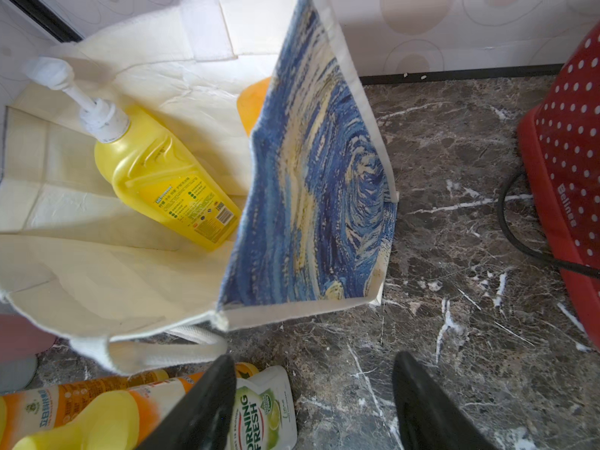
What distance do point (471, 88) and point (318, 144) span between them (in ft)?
1.276

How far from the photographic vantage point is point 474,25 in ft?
1.174

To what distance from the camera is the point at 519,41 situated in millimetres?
354

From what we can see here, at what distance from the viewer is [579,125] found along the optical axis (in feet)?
0.715

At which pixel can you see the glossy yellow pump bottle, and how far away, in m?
[156, 183], 0.297 m

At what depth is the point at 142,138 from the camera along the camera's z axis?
0.262 m

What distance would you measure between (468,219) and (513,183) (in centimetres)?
7.1

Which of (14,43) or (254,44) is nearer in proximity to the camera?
(254,44)

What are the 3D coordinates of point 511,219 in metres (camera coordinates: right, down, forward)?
(0.269, -0.007, 0.304)

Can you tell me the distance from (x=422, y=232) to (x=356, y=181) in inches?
7.48

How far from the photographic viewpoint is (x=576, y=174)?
227 millimetres

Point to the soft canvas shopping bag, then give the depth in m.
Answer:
(313, 176), 0.135 m

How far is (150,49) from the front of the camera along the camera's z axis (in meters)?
0.190

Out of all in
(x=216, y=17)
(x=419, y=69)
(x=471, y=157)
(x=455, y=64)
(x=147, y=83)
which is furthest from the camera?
(x=419, y=69)

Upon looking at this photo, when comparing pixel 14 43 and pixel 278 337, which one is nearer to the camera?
pixel 278 337

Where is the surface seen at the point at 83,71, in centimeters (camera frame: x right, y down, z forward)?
(-18.3, -12.1, 22.3)

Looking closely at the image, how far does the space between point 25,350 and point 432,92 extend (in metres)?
0.846

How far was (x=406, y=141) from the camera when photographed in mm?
389

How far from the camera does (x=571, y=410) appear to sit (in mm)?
236
